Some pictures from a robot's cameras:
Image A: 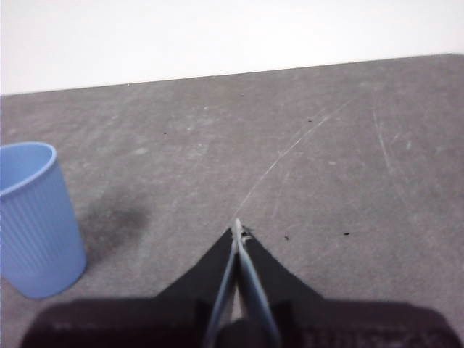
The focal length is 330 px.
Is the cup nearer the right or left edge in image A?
left
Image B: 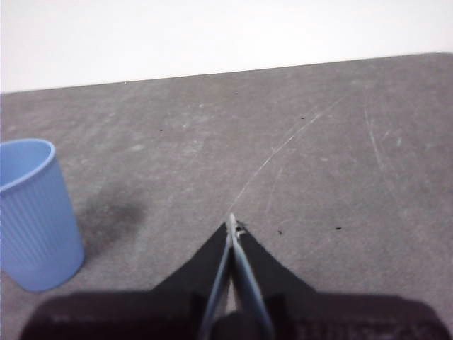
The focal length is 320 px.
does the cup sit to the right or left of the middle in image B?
left
